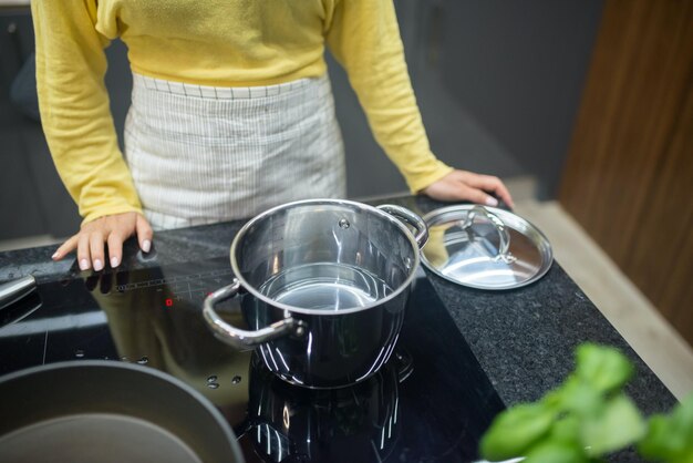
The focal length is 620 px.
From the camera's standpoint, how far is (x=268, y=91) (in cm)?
78

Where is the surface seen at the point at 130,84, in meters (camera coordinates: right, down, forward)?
(-0.54, -0.37, 1.54)

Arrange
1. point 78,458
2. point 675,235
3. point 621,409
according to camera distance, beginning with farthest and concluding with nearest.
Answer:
point 675,235 > point 78,458 > point 621,409

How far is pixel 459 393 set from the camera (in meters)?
0.55

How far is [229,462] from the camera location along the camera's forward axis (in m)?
0.40

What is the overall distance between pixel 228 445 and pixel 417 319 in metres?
0.28

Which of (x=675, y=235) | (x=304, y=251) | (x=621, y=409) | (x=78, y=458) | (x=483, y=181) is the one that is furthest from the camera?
(x=675, y=235)

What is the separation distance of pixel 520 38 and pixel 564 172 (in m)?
0.56

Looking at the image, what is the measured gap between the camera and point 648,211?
1.79m

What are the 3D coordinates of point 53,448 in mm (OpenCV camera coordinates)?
(-218, 161, 461)

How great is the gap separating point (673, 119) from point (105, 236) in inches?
60.2

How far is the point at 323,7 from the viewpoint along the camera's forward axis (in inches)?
30.3

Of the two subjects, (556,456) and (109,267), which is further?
(109,267)

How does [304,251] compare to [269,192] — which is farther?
[269,192]

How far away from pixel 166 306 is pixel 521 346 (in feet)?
1.17

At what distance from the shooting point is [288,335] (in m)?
0.47

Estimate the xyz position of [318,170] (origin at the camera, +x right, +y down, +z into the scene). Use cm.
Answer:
(-4, -9, 90)

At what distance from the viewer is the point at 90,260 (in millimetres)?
691

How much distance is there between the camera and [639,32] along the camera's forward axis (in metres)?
1.75

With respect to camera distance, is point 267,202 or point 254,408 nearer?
point 254,408

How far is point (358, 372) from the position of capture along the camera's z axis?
1.73 ft

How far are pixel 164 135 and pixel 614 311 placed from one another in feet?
4.68

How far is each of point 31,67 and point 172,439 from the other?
3.97 feet
